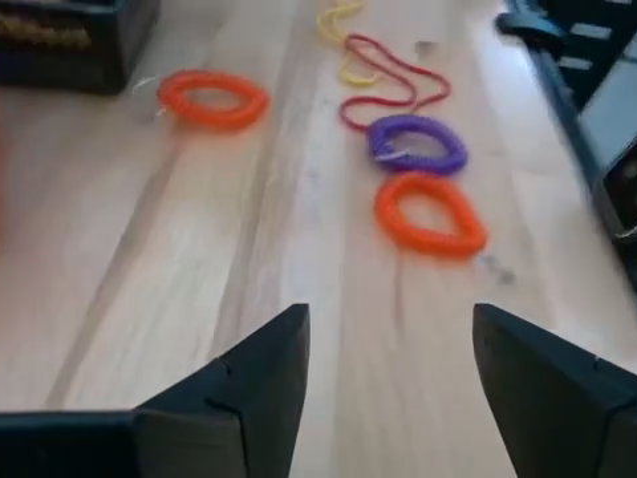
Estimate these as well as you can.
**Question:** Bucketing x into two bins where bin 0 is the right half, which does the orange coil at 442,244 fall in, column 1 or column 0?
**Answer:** Column 0

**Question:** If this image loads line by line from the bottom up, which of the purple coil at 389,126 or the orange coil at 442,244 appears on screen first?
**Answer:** The orange coil

